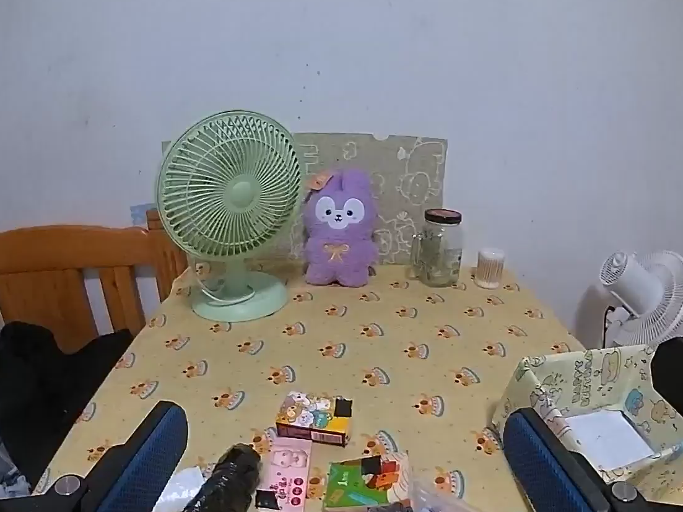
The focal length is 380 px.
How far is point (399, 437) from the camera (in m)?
0.380
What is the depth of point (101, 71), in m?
0.601
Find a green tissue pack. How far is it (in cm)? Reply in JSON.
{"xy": [364, 482], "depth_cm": 28.9}
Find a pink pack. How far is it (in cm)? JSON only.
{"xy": [287, 476], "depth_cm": 31.8}
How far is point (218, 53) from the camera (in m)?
0.621
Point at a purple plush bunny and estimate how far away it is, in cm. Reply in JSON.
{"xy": [339, 231], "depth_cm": 69.5}
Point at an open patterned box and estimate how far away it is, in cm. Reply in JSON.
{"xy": [605, 414], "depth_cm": 36.8}
